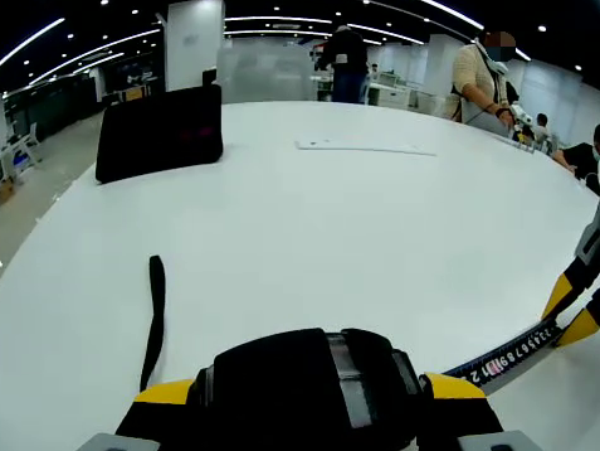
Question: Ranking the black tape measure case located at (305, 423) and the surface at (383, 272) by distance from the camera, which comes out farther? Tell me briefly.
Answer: The surface at (383, 272) lies farther out.

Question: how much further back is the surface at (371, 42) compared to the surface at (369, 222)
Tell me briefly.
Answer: About 511.5 cm further away.

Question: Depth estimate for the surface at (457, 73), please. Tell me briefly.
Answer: Roughly 115.8 cm from the viewpoint.

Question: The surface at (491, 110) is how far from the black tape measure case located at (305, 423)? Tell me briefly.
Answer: I get 154.5 cm.

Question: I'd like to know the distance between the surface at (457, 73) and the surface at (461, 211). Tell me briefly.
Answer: Roughly 136.9 cm.

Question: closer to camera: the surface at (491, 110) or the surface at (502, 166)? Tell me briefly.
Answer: The surface at (502, 166) is closer.

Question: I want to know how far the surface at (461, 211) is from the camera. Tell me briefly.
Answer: About 33.1 cm.

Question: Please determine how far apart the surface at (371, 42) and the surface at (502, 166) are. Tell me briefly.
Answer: The distance is about 668.5 cm.

